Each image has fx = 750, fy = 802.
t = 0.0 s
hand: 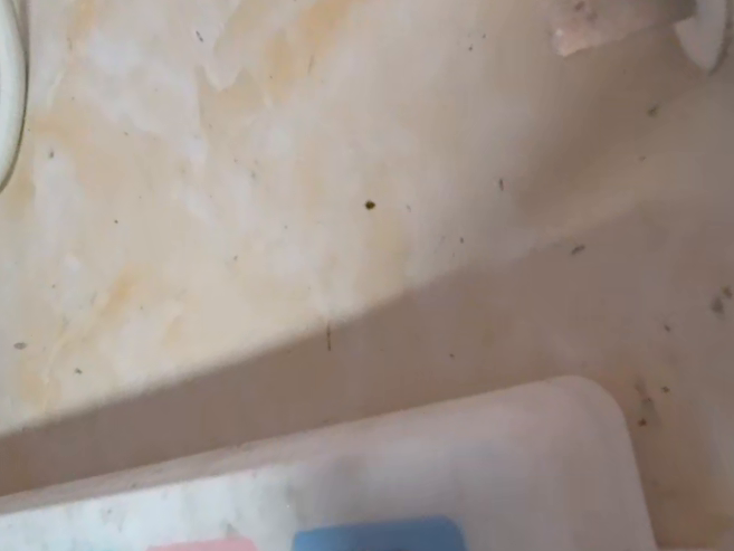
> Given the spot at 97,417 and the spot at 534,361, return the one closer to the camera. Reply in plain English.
The spot at 534,361, by the look of it.
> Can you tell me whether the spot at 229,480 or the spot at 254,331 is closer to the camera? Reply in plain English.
The spot at 229,480 is the nearer one.
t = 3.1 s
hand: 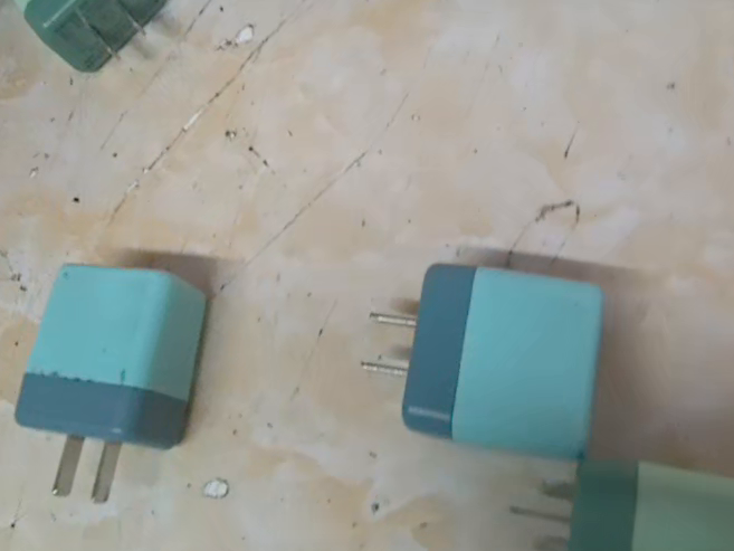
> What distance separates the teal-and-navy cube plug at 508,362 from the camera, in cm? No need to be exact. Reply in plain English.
I'd say 18 cm.
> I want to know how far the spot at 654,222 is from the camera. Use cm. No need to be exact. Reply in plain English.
Its depth is about 20 cm.
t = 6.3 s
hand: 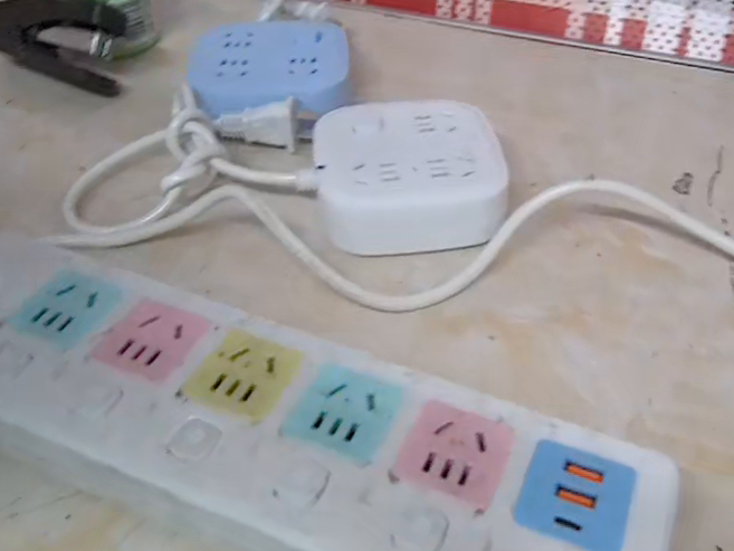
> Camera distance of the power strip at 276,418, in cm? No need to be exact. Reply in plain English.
Close to 27 cm.
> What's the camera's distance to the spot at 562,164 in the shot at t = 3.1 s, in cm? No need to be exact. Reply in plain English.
Depth: 22 cm.
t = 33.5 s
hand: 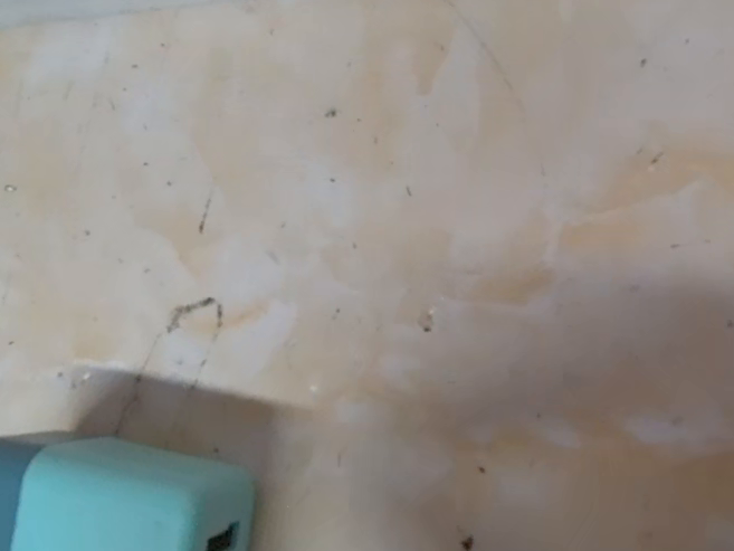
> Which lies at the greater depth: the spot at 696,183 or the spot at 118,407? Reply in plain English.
The spot at 118,407 sits farther back.
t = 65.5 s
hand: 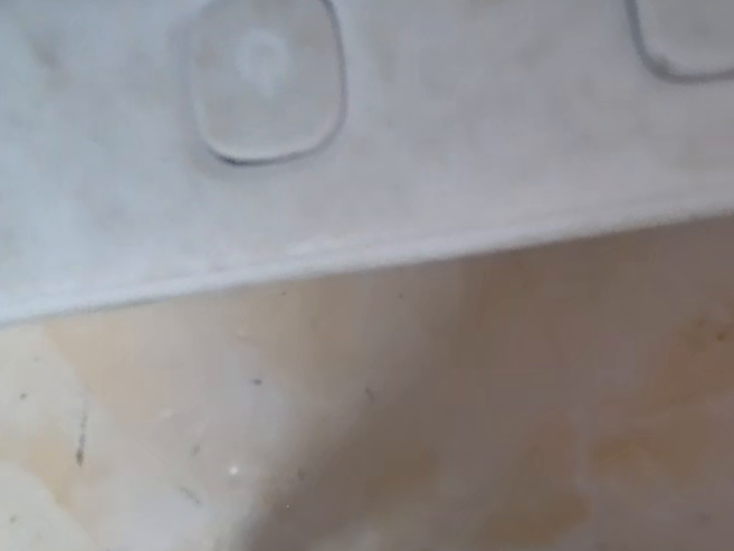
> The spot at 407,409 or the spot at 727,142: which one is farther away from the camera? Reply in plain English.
Looks like the spot at 407,409.
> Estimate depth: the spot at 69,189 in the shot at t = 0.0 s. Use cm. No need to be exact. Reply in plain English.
Depth: 22 cm.
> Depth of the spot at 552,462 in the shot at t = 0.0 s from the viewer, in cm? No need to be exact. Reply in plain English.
Somewhere near 9 cm.
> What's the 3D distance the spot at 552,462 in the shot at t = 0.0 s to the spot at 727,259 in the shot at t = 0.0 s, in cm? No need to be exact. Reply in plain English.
I'd say 4 cm.
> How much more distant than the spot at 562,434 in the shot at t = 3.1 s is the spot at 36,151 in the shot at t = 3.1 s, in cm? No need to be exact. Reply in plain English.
Roughly 11 cm farther from the camera.
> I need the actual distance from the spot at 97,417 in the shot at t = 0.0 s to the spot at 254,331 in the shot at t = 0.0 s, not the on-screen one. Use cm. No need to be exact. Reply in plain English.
It's about 7 cm.
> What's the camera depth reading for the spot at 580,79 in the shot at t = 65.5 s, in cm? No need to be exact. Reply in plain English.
The depth is 7 cm.
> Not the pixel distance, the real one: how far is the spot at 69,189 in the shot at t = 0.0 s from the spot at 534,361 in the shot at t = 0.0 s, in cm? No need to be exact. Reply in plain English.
15 cm or so.
